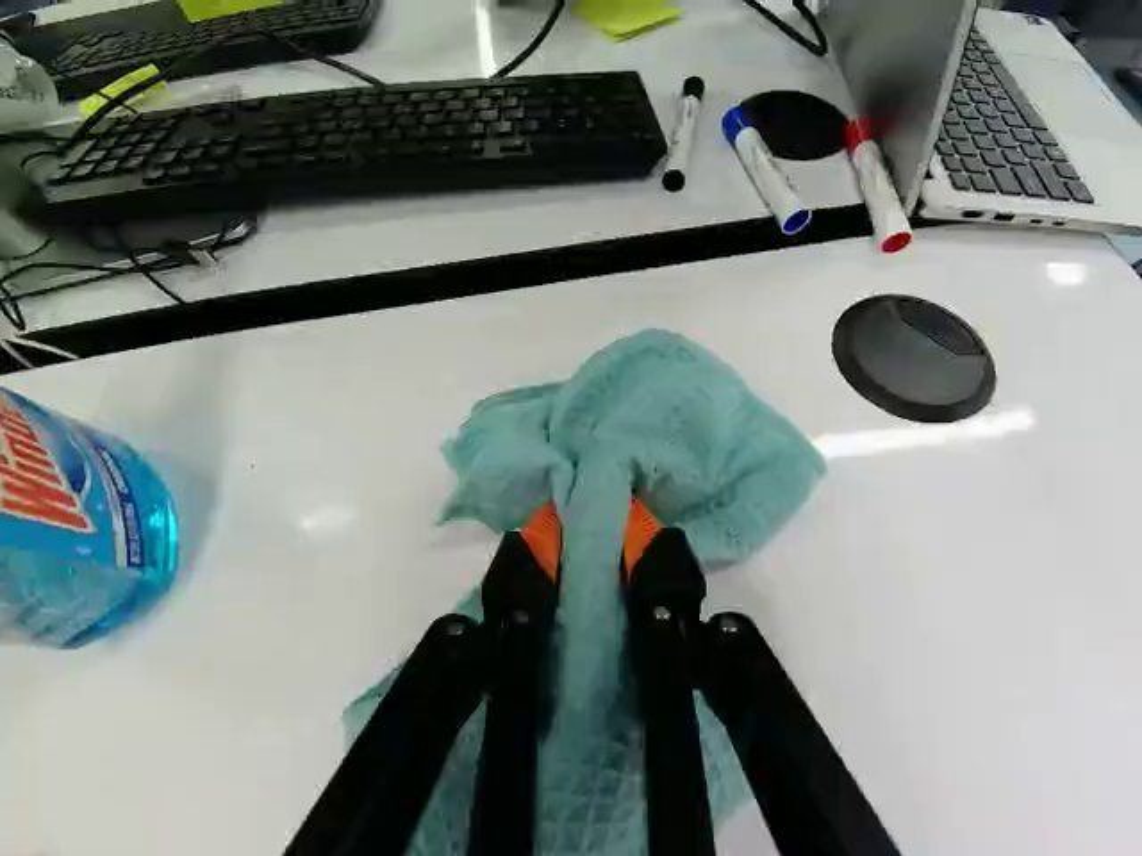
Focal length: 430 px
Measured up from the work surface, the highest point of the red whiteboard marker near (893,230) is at 2 centimetres.
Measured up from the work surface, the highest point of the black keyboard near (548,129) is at 4 centimetres.
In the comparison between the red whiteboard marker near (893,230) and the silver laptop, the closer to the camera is the red whiteboard marker.
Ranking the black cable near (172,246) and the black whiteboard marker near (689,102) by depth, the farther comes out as the black whiteboard marker.
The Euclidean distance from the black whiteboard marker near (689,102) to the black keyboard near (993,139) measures 22 centimetres.
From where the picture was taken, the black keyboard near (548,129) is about 29 centimetres away.
